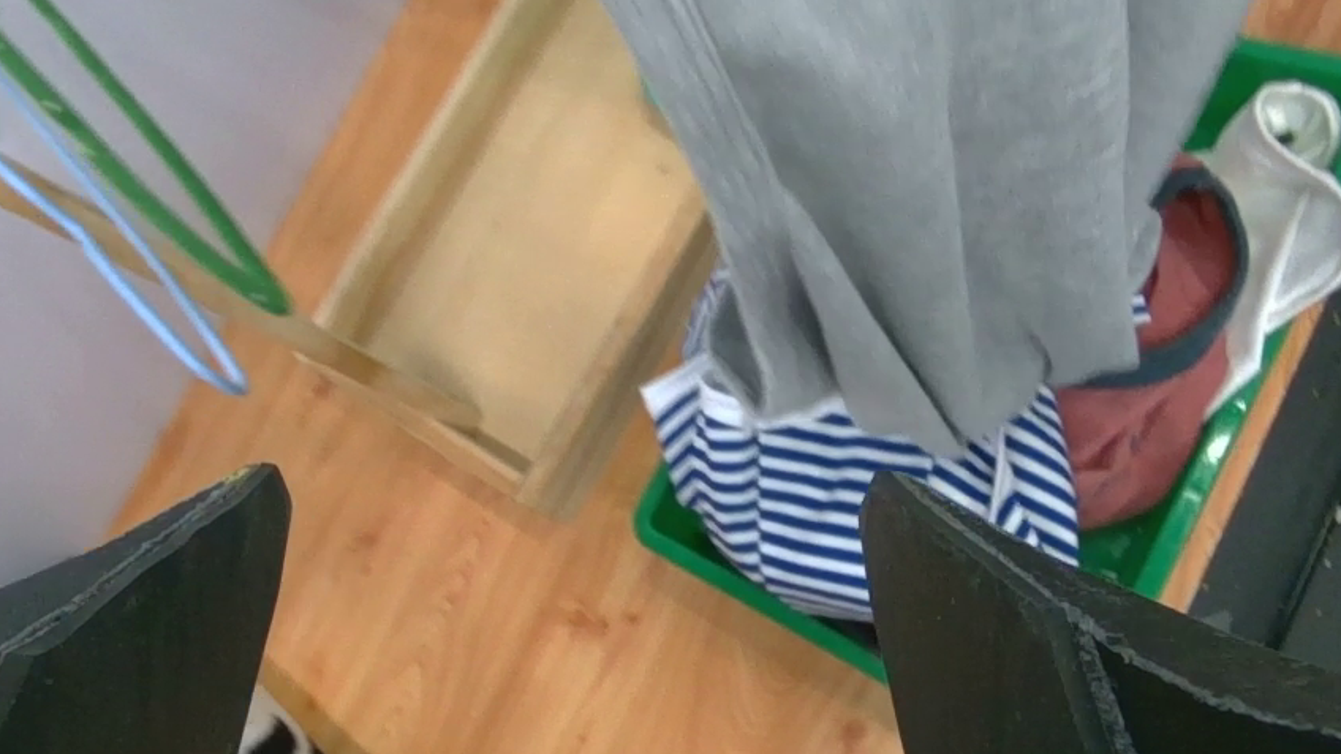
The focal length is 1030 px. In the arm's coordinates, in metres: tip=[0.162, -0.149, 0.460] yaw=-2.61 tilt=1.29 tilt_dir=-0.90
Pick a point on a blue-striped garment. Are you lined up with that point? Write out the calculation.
Blue-striped garment: at (772, 481)
Where the gripper would land if lowered straight down: (971, 703)
Gap right in the picture ≈ -0.050 m
Gap up in the picture ≈ 0.081 m
Picture right, in the arm's axes = (cos(yaw), sin(yaw)) = (cos(-2.61), sin(-2.61)) = (-0.862, -0.507)
Picture up, in the arm's axes = (-sin(yaw), cos(yaw)) = (0.507, -0.862)
Move = gap right × picture right + gap up × picture up = -0.050 × (-0.862, -0.507) + 0.081 × (0.507, -0.862) = (0.084, -0.044) m
Goal = tip + move = (0.162, -0.149) + (0.084, -0.044) = (0.246, -0.193) m
Length of the move = √(0.084² + (-0.044)²) = 0.095 m
Lined up (within 0.02 m)? 0.095 ≥ 0.02, so no
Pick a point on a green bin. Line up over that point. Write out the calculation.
Green bin: at (1129, 552)
Where the gripper would land if lowered straight down: (971, 703)
Gap right in the picture ≈ 0.085 m
Gap up in the picture ≈ 0.065 m
Picture right, in the arm's axes = (cos(yaw), sin(yaw)) = (cos(-2.61), sin(-2.61)) = (-0.862, -0.507)
Picture up, in the arm's axes = (-sin(yaw), cos(yaw)) = (0.507, -0.862)
Move = gap right × picture right + gap up × picture up = 0.085 × (-0.862, -0.507) + 0.065 × (0.507, -0.862) = (-0.040, -0.099) m
Goal = tip + move = (0.162, -0.149) + (-0.040, -0.099) = (0.122, -0.248) m
Length of the move = √((-0.040)² + (-0.099)²) = 0.107 m
Lined up already (within 0.02 m)? 0.107 ≥ 0.02, so no
